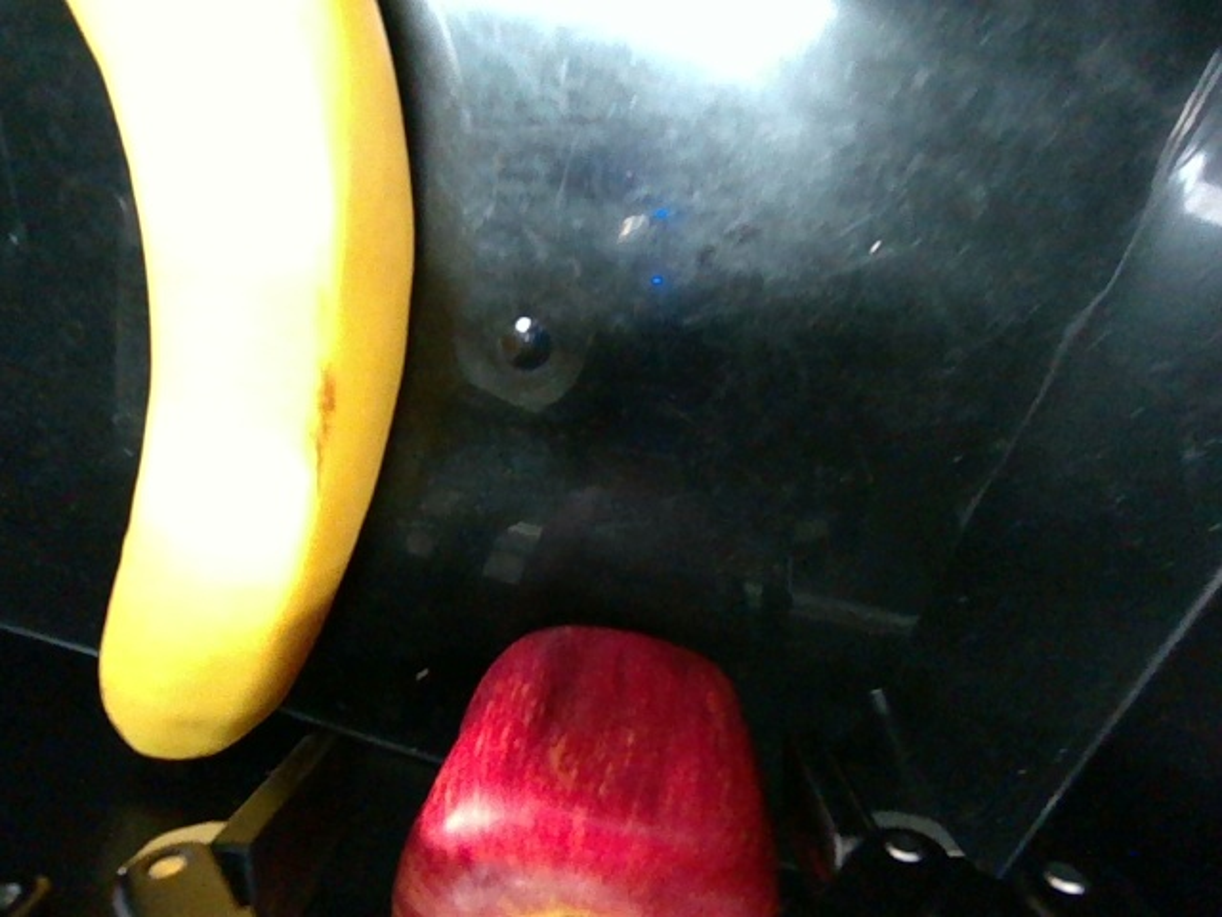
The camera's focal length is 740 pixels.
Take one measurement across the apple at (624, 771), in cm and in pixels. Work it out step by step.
Physical size ≈ 5.5 cm
Opposite edges: (440, 771), (757, 771)
Size in the image = 757 - 440 = 317 px
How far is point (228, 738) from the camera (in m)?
0.150
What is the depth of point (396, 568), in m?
0.163
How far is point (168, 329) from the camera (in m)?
0.112
